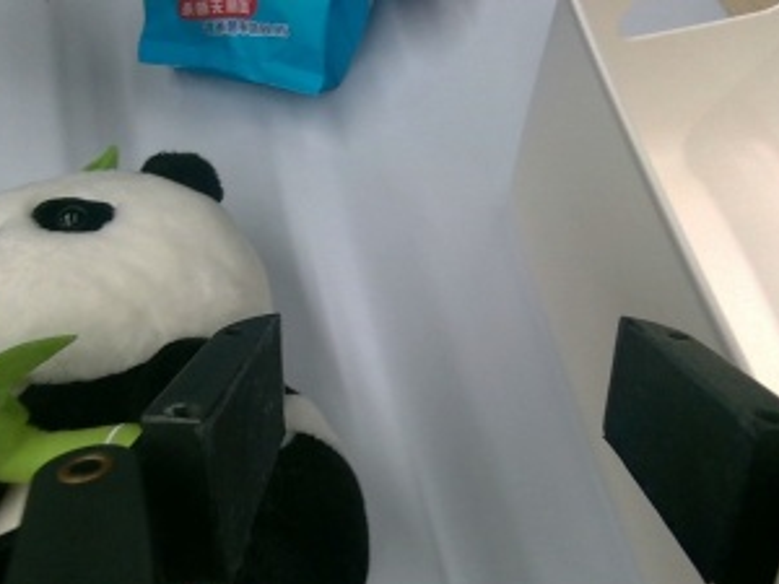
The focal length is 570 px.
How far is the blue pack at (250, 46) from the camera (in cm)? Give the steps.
True size ≈ 12.2 cm
Edges: (138, 46), (357, 46)
Apparent size = 357 − 138 = 219 px
Distance from the camera = focal length × true size / apparent size = 570 × 12.2 / 219 = 31.8 cm
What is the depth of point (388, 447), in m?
0.269
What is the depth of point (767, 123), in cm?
30.4
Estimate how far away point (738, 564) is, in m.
0.072
